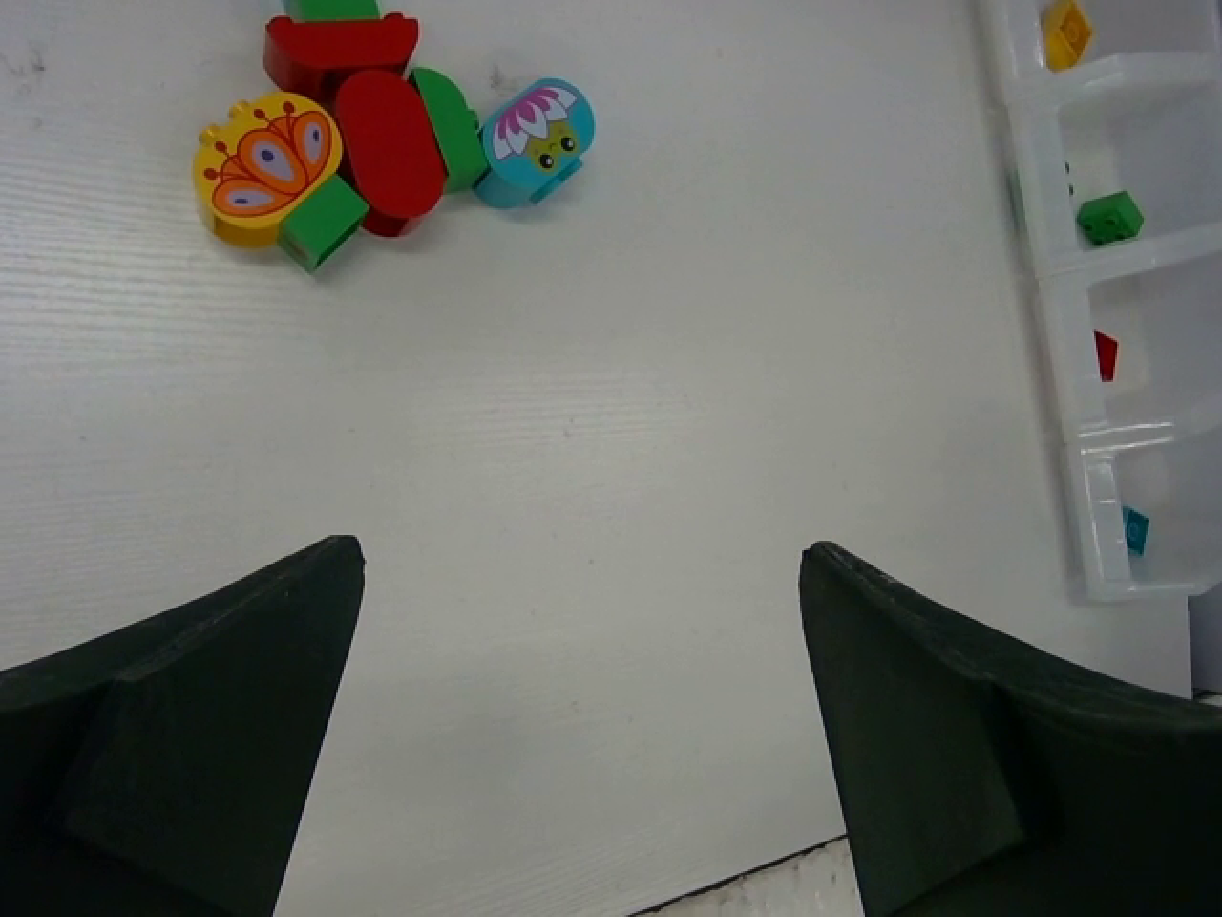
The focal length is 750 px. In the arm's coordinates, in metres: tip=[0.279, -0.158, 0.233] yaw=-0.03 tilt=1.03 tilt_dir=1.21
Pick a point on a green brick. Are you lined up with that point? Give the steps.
Green brick: at (333, 211)
Going straight down, the gripper lands at: (365, 531)
Error right in the image: about -0.023 m
Error up in the image: about 0.130 m
Image right, in the arm's axes = (cos(yaw), sin(yaw)) = (cos(-0.03), sin(-0.03)) = (1.000, -0.030)
Image up, in the arm's axes = (-sin(yaw), cos(yaw)) = (0.030, 1.000)
Move = error right * image right + error up * image up = -0.023 * (1.000, -0.030) + 0.130 * (0.030, 1.000) = (-0.019, 0.131) m
New position = tip + move = (0.279, -0.158) + (-0.019, 0.131) = (0.260, -0.027) m
Length of the move = sqrt((-0.019)^2 + 0.131^2) = 0.132 m
Lined up (within 0.02 m)? 0.132 >= 0.02, so no
